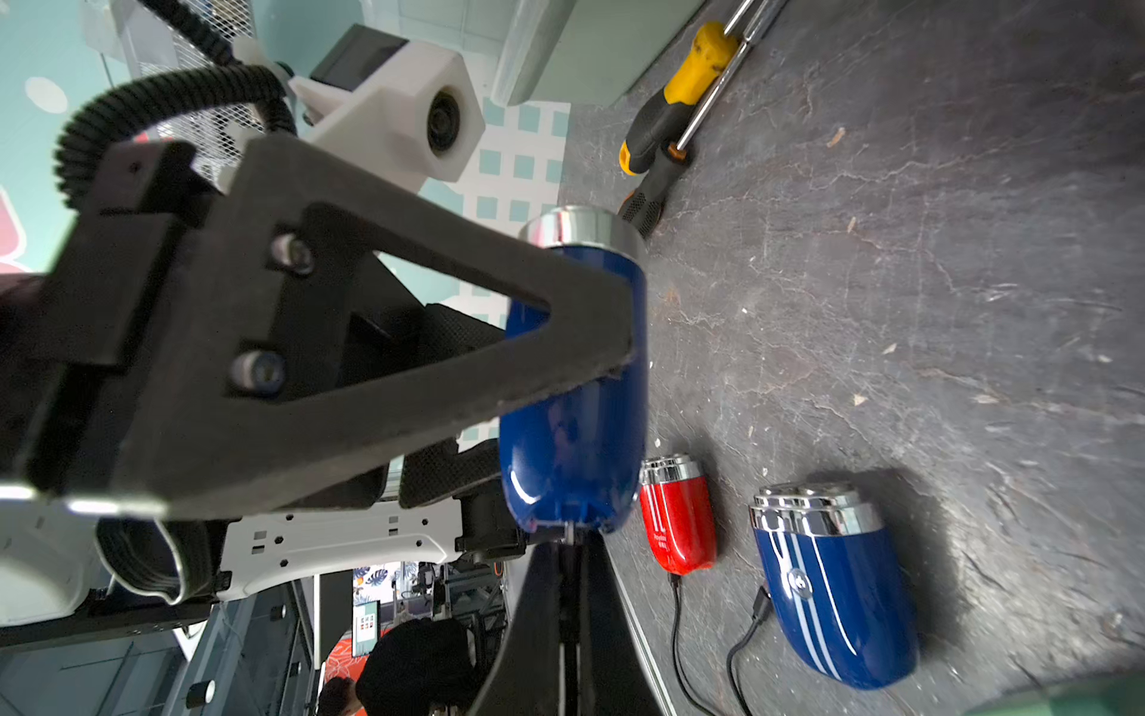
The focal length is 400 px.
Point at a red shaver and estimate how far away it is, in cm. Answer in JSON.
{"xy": [674, 483], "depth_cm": 26.1}
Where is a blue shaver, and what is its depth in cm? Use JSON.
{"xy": [844, 610], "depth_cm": 15.6}
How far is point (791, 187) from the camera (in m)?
0.209
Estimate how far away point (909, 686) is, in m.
0.161
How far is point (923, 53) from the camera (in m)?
0.154
